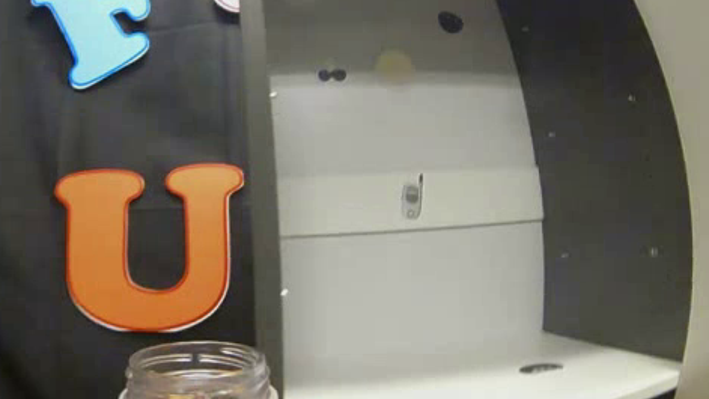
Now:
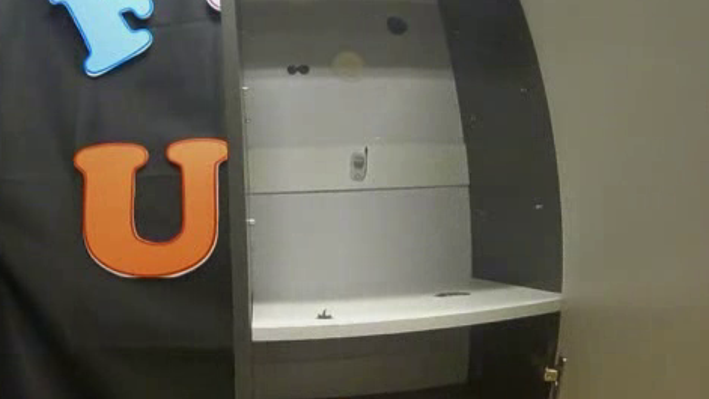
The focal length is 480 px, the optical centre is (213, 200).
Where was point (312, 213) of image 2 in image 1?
[354, 260]
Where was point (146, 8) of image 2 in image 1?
[142, 8]
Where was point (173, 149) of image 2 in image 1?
[175, 177]
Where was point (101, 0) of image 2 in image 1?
[90, 0]
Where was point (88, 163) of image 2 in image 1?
[72, 192]
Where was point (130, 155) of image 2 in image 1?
[122, 184]
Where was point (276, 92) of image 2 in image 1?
[306, 105]
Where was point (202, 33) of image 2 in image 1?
[207, 38]
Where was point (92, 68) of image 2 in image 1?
[79, 79]
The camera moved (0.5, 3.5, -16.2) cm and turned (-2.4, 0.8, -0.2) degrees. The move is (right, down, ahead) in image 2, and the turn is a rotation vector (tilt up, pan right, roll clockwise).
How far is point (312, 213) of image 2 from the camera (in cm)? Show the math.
Same point in image 1: (354, 260)
Lens distortion: too large to triangulate
Depth by eye ≈ 67.4 cm
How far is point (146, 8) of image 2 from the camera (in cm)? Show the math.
Same point in image 1: (142, 8)
Lens distortion: too large to triangulate
Depth by eye ≈ 96.9 cm
